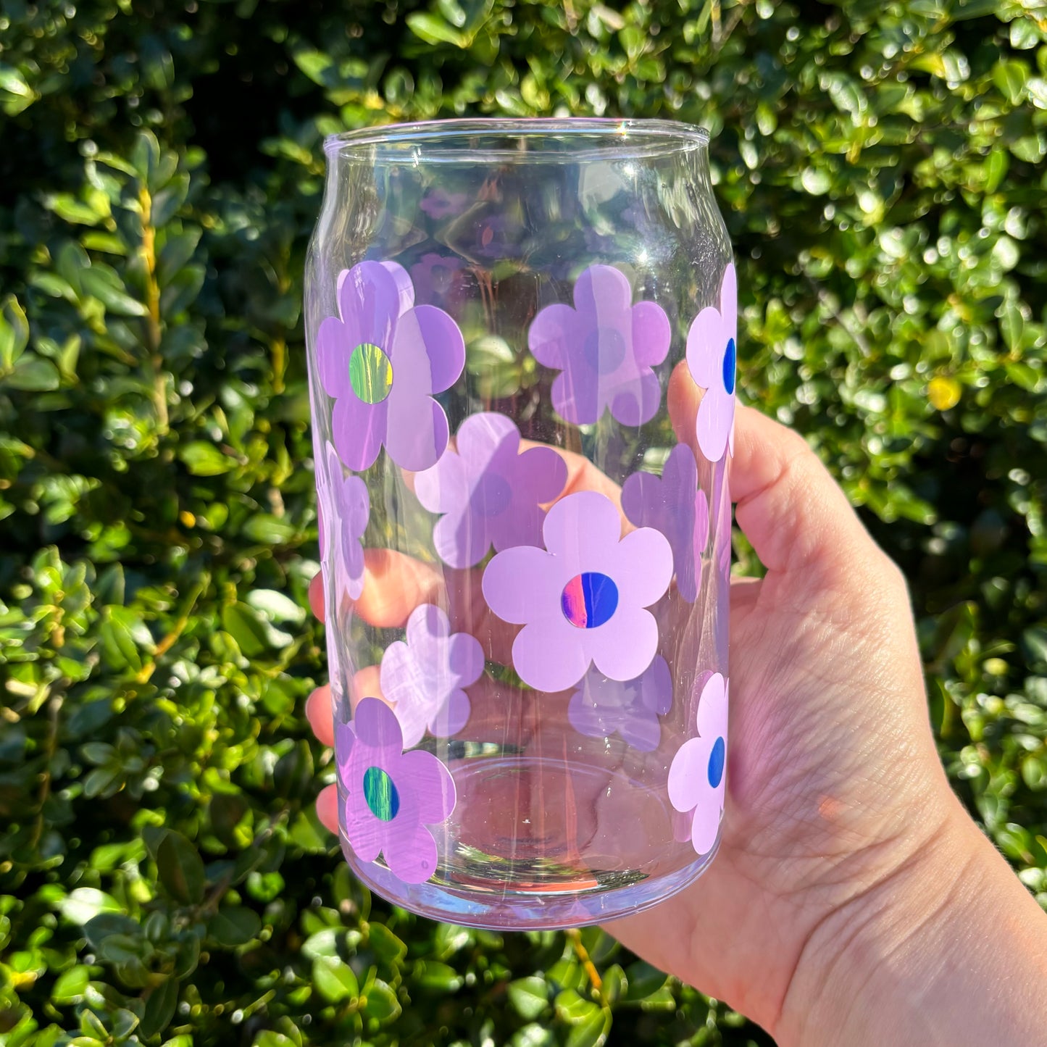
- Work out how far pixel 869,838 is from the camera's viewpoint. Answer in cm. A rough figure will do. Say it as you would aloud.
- Thirty-two centimetres
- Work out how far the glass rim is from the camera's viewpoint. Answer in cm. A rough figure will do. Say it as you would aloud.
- Twenty-six centimetres
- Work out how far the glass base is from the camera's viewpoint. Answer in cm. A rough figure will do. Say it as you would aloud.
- Twenty-nine centimetres
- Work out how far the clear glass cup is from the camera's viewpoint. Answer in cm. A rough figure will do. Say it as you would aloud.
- Twenty-seven centimetres
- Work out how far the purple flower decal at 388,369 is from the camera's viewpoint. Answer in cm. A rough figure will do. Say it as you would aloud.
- Twenty-seven centimetres
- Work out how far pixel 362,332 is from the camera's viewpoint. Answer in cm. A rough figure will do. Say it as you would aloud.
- Twenty-seven centimetres
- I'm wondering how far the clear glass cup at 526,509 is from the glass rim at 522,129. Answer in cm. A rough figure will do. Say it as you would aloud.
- Six centimetres
